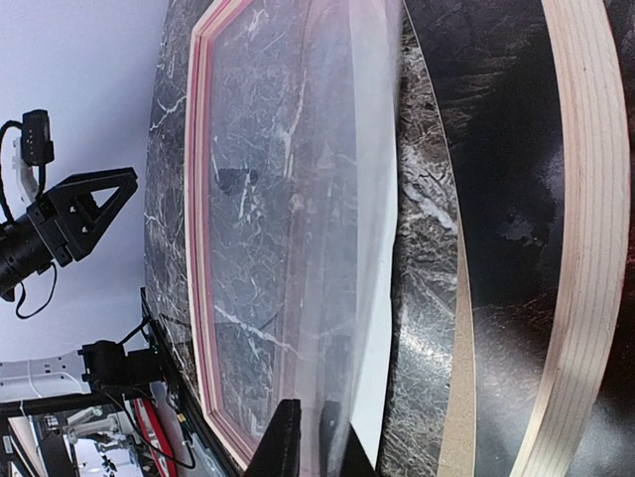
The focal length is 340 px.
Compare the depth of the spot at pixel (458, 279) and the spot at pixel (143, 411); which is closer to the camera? The spot at pixel (458, 279)
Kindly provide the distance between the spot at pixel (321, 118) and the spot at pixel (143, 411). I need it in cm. Around 94.1 centimeters
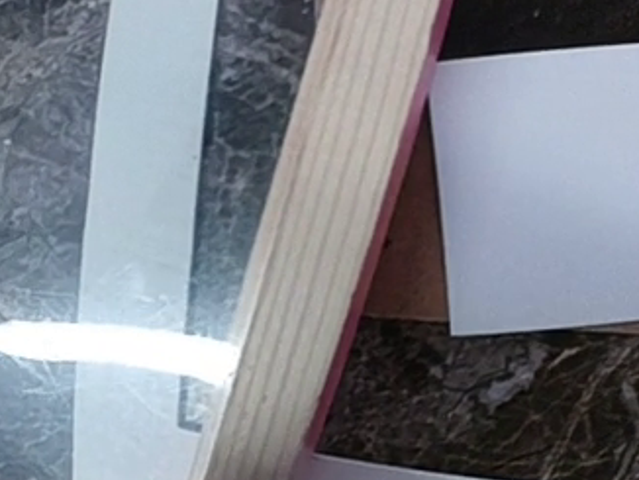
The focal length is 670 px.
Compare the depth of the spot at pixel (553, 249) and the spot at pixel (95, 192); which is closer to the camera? The spot at pixel (553, 249)
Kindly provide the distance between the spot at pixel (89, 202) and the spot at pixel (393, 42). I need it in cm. Around 7.1 centimeters
